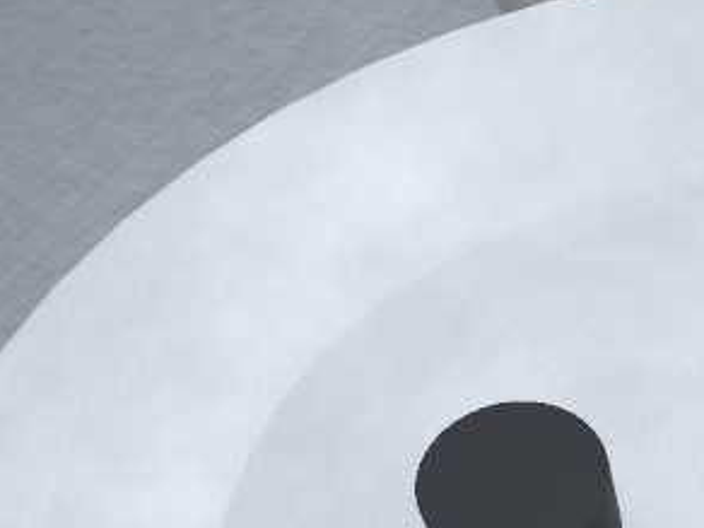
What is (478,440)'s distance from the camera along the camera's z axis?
0.542 ft

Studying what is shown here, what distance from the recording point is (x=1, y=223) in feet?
0.973

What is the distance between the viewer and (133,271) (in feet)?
0.740

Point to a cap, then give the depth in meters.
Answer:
(521, 507), 0.154 meters

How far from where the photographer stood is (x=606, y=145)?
22.7 cm

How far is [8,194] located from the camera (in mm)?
308

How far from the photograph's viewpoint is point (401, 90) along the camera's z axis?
24.6cm

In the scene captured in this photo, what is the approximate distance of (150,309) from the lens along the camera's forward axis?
0.220m

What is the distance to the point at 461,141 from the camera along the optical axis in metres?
0.237

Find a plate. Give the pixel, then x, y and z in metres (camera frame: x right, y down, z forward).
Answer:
(613, 259), at (0.050, -0.001, 0.208)
